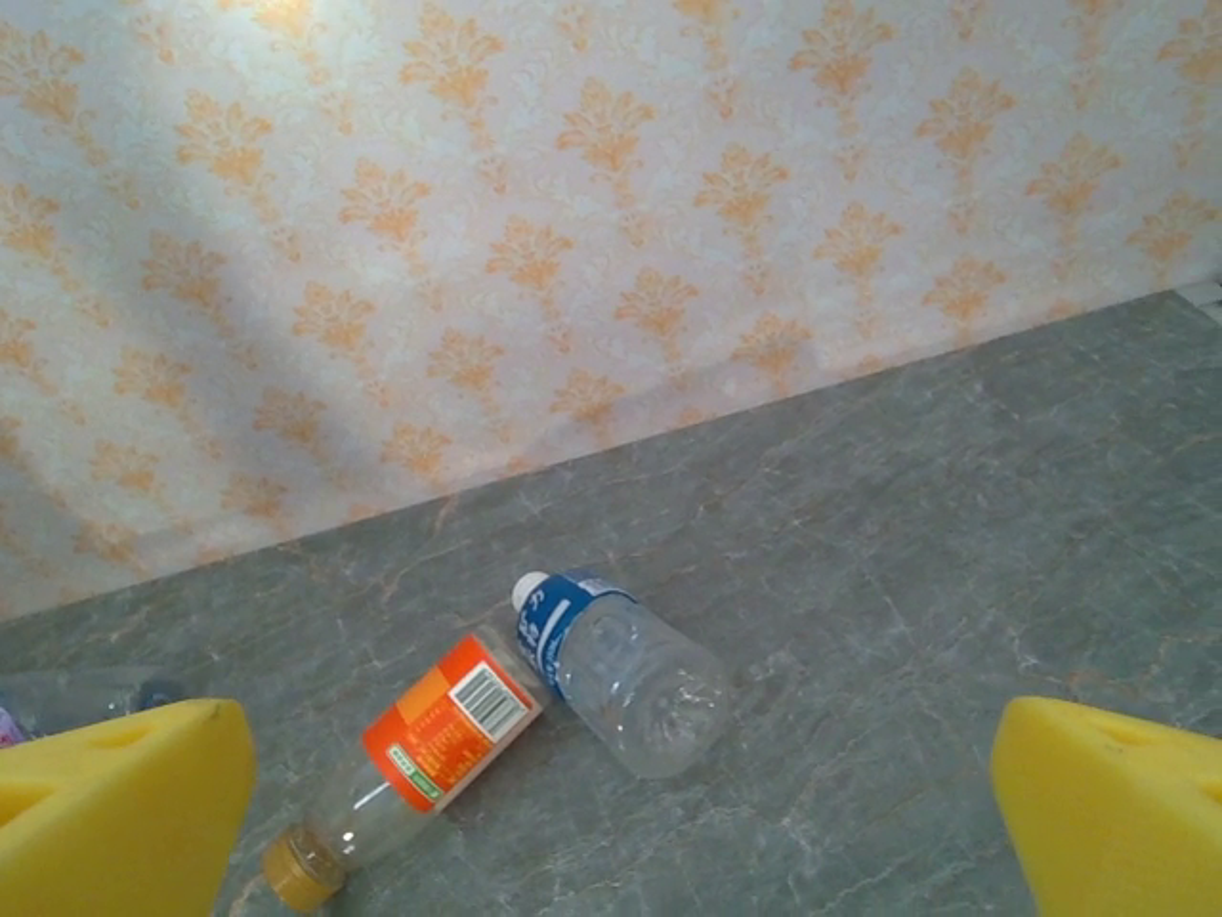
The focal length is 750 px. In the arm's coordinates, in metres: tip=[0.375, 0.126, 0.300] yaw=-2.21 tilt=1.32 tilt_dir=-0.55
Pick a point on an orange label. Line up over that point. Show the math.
Orange label: pixel (451, 721)
Where the gripper would land: below the image
Offset right in the image ~ -0.160 m
Offset up in the image ~ 0.144 m
Image right, in the arm's axes = (cos(yaw), sin(yaw)) = (cos(-2.21), sin(-2.21)) = (-0.597, -0.803)
Image up, in the arm's axes = (-sin(yaw), cos(yaw)) = (0.803, -0.597)
Move = offset right * image right + offset up * image up = -0.160 * (-0.597, -0.803) + 0.144 * (0.803, -0.597) = (0.211, 0.043) m
Target = tip + move = (0.375, 0.126) + (0.211, 0.043) = (0.586, 0.169) m
Distance to move = sqrt(0.211**2 + 0.043**2) = 0.215 m
Lined up already (within 0.02 m)? 0.215 >= 0.02, so no
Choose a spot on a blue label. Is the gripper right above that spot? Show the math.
Blue label: pixel (558, 600)
Where the gripper would land: below the image
Offset right in the image ~ -0.104 m
Offset up in the image ~ 0.200 m
Image right, in the arm's axes = (cos(yaw), sin(yaw)) = (cos(-2.21), sin(-2.21)) = (-0.597, -0.803)
Image up, in the arm's axes = (-sin(yaw), cos(yaw)) = (0.803, -0.597)
Move = offset right * image right + offset up * image up = -0.104 * (-0.597, -0.803) + 0.200 * (0.803, -0.597) = (0.223, -0.036) m
Target = tip + move = (0.375, 0.126) + (0.223, -0.036) = (0.598, 0.090) m
Distance to move = sqrt(0.223**2 + (-0.036)**2) = 0.226 m
Lined up (within 0.02 m)? 0.226 >= 0.02, so no
